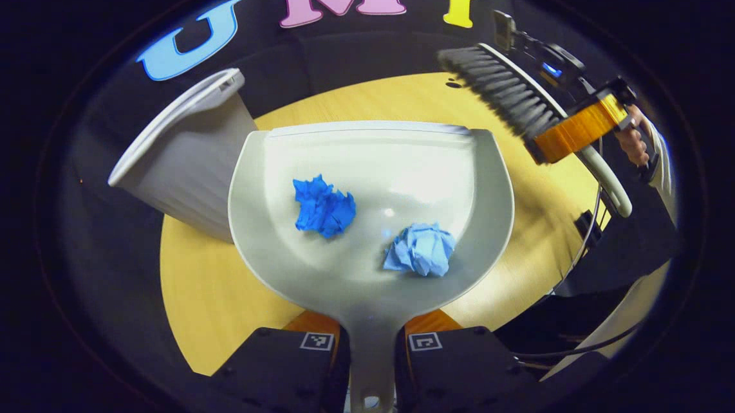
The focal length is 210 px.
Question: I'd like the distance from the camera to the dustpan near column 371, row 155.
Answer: ~5.8 inches

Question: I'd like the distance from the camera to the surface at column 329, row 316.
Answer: ~3.8 inches

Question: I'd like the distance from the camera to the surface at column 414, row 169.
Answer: ~5.8 inches

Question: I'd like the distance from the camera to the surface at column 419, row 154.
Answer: ~5.8 inches

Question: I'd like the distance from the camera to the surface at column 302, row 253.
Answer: ~5.4 inches

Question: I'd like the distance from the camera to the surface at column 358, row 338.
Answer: ~3.4 inches

